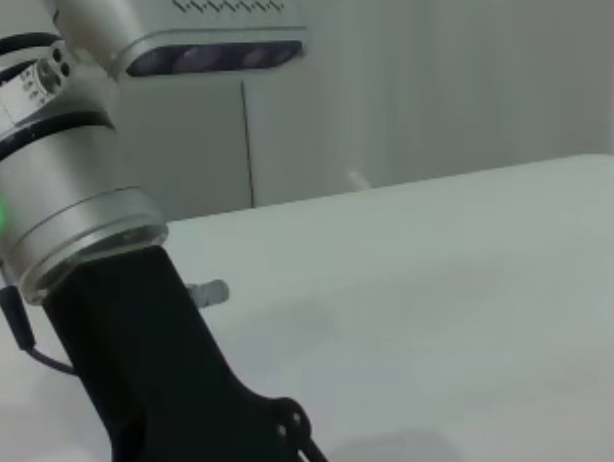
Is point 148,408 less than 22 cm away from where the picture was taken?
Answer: No
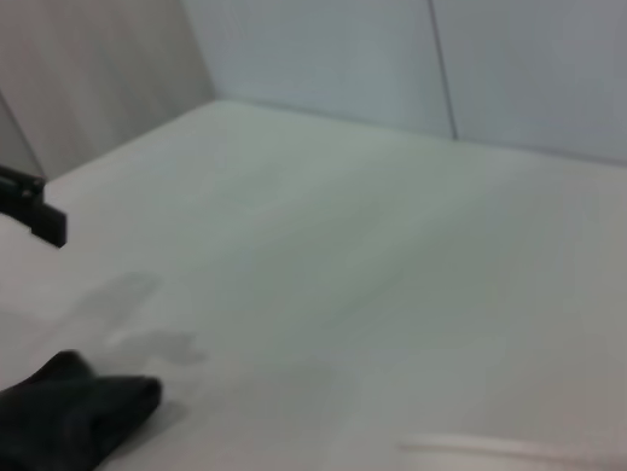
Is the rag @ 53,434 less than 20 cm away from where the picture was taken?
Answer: No
